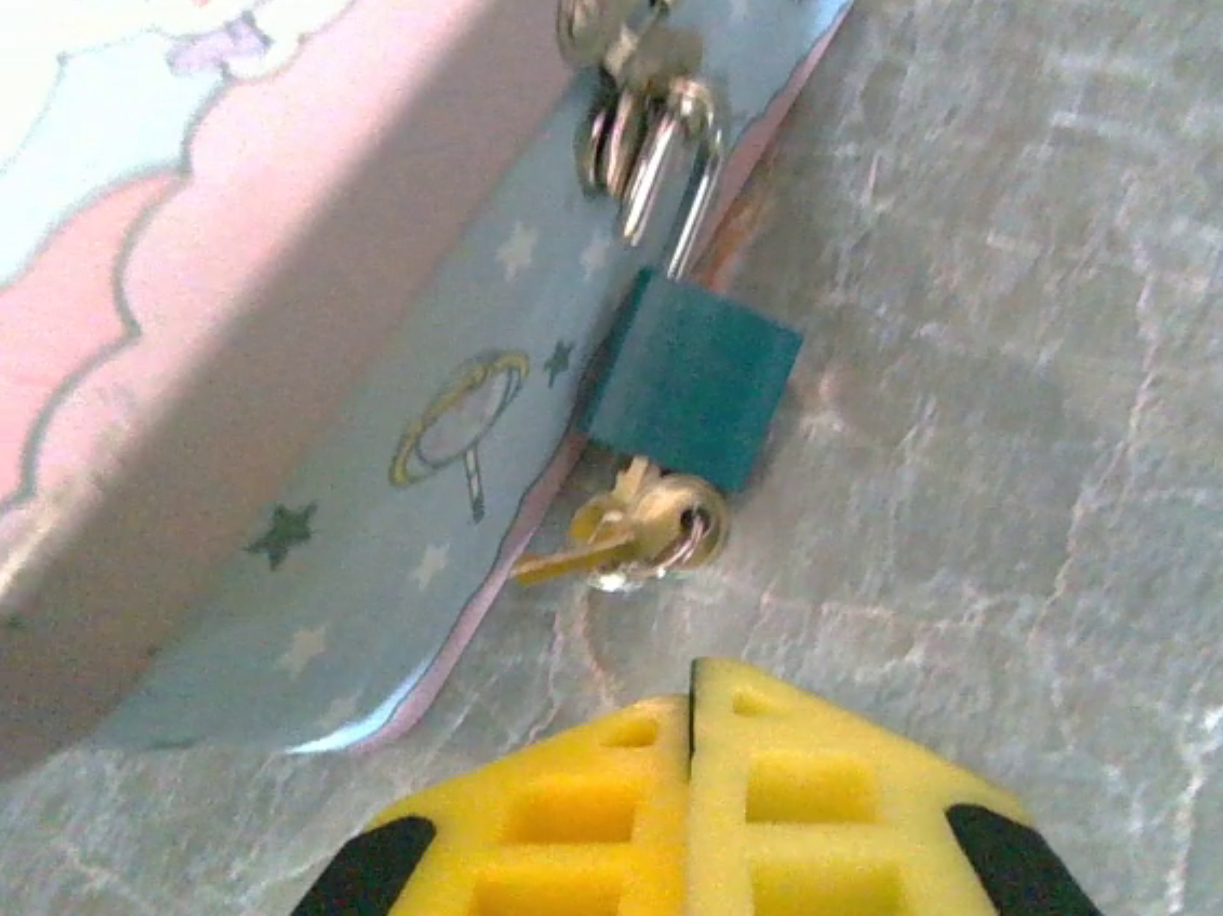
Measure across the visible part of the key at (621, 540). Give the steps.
Actual size ~ 1.4 cm
Endpoints: (586, 501), (654, 577)
Size in pixels = sqrt((654 - 586)**2 + (577 - 501)**2) = 102 px
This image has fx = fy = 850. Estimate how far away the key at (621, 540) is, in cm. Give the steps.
Depth = focal length * actual size / size in pixels = 850 * 1.4 / 102 = 11.7 cm
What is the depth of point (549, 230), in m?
0.092
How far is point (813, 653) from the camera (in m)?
0.114
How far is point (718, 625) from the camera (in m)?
0.117
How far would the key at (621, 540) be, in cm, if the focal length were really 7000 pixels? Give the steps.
Depth = focal length * actual size / size in pixels = 7000 * 1.4 / 102 = 96.1 cm
